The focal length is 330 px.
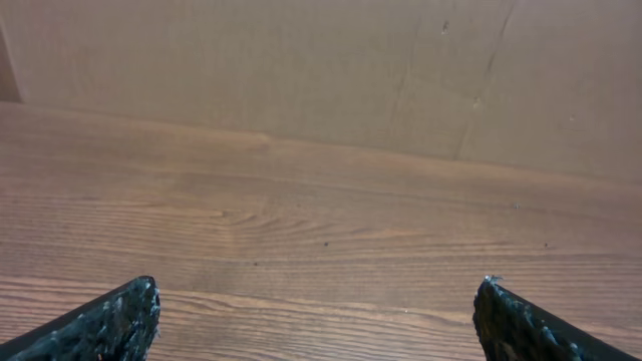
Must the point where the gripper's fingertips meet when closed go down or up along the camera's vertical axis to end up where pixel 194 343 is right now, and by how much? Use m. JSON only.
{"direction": "down", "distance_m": 0.092}

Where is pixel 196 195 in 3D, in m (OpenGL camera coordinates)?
(-0.162, -0.018, -0.420)

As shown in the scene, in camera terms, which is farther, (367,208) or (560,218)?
(560,218)

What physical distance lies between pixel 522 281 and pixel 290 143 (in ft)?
1.34

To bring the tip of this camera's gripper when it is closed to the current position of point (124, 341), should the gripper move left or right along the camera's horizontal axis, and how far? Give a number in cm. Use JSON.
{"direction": "left", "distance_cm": 4.7}

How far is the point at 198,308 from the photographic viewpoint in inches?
10.97

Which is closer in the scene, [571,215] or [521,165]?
[571,215]

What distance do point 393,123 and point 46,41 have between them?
0.61m

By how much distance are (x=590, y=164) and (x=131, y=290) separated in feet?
2.77

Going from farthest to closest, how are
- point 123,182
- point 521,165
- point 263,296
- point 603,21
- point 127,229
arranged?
point 521,165 → point 603,21 → point 123,182 → point 127,229 → point 263,296

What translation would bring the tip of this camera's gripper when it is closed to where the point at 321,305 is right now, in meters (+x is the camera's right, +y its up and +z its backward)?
(0.000, -0.081, -0.205)

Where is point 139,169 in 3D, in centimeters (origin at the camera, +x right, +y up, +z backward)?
(-25.2, 1.6, -44.9)

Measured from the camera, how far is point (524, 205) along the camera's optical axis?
20.66 inches

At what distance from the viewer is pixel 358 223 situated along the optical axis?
0.42 meters

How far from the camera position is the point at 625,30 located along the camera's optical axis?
54.5 centimetres

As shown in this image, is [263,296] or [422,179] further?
[422,179]

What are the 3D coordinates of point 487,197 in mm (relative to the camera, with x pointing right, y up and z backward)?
(269, -26, -530)

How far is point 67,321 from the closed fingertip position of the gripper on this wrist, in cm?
5.9

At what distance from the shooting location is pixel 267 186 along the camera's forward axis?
46.1 cm

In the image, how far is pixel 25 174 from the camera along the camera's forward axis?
40.3cm

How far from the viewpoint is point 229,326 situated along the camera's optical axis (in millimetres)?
268

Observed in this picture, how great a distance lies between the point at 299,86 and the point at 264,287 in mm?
385

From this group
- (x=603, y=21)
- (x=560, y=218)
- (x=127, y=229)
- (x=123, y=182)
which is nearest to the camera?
(x=127, y=229)

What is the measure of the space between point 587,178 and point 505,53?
330 mm

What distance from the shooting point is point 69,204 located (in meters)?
0.37

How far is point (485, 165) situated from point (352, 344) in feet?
1.65

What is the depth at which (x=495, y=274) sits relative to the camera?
370mm
